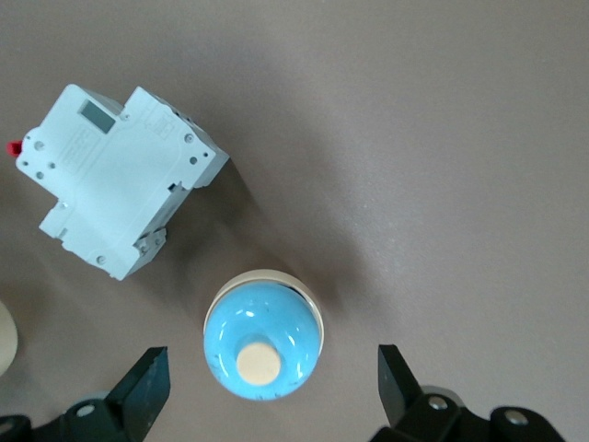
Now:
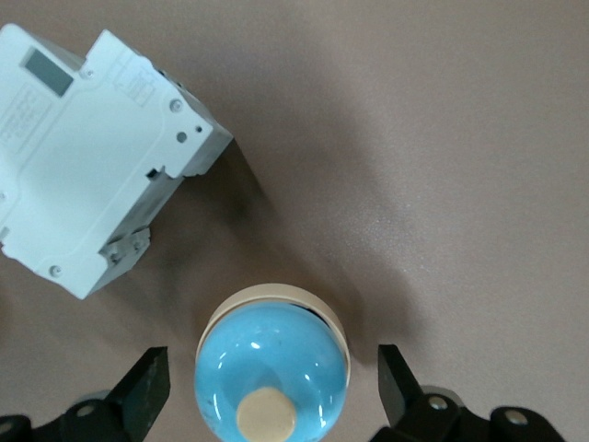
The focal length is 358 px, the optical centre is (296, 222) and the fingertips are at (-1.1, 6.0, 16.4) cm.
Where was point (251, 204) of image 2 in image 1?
[244, 208]
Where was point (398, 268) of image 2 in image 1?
[360, 255]
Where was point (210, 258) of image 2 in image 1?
[213, 250]
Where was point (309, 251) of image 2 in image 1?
[290, 243]
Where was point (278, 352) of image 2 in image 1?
[268, 318]
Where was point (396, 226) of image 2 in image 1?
[356, 222]
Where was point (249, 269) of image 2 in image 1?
[244, 258]
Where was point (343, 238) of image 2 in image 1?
[316, 233]
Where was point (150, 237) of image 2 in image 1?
[166, 235]
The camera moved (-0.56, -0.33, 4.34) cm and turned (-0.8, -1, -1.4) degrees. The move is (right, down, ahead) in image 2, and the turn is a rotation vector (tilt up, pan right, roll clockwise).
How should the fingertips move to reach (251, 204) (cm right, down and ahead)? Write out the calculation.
In image 1: (244, 208)
Lens distortion: small
With the camera's turn undone = (244, 208) rotated by (0.8, 1, 1.4) degrees = (251, 202)
Disparity in y = 202 - 204 = -2 px, too small to triangulate
Estimated depth ≈ 14.6 cm
Right of the camera = (x - centre x) · depth / focal length = (251 - 296) · 14.6 / 358 = -1.8 cm
Down from the camera = (y - centre y) · depth / focal length = (204 - 222) · 14.6 / 358 = -0.7 cm
Offset = (right, down, depth) - fingertips = (-1.8, -0.7, 14.6) - (-1.1, 6.0, 16.4) = (-0.7, -6.7, -1.8) cm
Would closing now pinch that exact spot? no
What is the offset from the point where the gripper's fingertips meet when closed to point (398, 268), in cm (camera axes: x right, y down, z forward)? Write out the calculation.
In image 1: (360, 255)
Lens distortion: small
With the camera's turn undone = (360, 255) rotated by (0.8, 1, 1.4) degrees = (366, 252)
Disparity in x = 366 - 398 = -32 px
Pixels from centre = 366 - 296 = 70 px
Depth = (focal length · move right - pixels from centre · move ahead) / disparity = (358 · (-0.56) - 70 · 4.34) / (-32) = (-200.48 - 303.8) / (-32) = -504.28 / (-32) = 15.8 cm
Right of the camera = (x - centre x) · depth / focal length = (398 - 296) · 15.8 / 358 = 4.5 cm
Down from the camera = (y - centre y) · depth / focal length = (268 - 222) · 15.8 / 358 = 2.0 cm
Offset = (right, down, depth) - fingertips = (4.5, 2.0, 15.8) - (-1.1, 6.0, 16.4) = (5.6, -4.0, -0.6) cm
Would closing now pinch that exact spot? no
